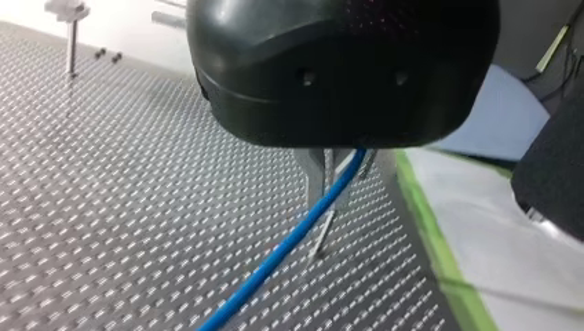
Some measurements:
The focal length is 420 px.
What's the length of the vector from the spot at pixel [566, 273] to the spot at pixel [353, 226], in centimeters?
35.3 cm
Between the spot at pixel [488, 293] and the spot at pixel [69, 224], which is further from where the shot was taken?
the spot at pixel [488, 293]
Could you estimate how far the spot at pixel [109, 35] is from the camera, in centimeters?
119.7 cm
what is distance of the spot at pixel [566, 273] to the camera
Measure in centimeters.
62.9 cm
For this image, determine the depth of the spot at pixel [241, 222]. Measure in centimeters.
47.3 cm
